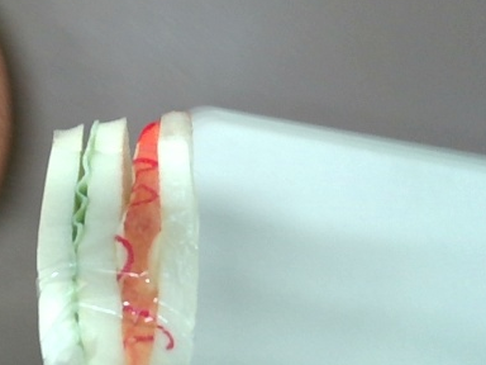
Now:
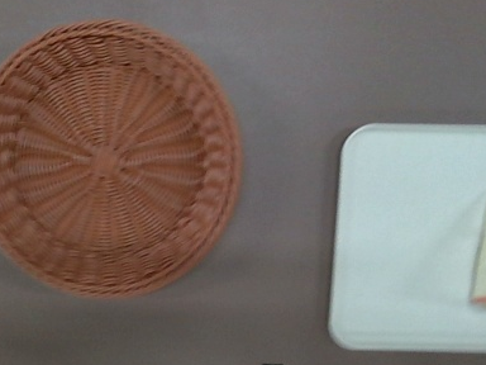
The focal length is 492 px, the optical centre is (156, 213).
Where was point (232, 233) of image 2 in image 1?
[14, 231]
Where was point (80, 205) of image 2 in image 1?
out of view
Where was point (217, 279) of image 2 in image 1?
out of view
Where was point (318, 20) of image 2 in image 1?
out of view
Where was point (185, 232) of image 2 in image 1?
out of view
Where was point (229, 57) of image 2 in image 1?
out of view
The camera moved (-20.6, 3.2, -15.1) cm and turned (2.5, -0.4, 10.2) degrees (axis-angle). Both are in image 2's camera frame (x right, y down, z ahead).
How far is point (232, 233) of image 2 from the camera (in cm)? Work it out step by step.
Match in image 1: (14, 231)
Lens distortion: small
Without the rotation = (14, 231) rotated by (-2.5, 0.4, -10.2) degrees = (25, 277)
Disparity in x = 25 - 232 = -207 px
Pixels from centre = 25 - 156 = -131 px
Depth = (focal length · move right - pixels from centre · move ahead) / disparity = (492 · (-20.6) - (-131) · (-15.1)) / (-207) = (-10135.2 - 1978.1) / (-207) = -12113.3 / (-207) = 58.5 cm
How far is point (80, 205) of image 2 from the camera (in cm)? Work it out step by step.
Match in image 1: out of view, so can't triangulate
Depth by eye ≈ 57.1 cm
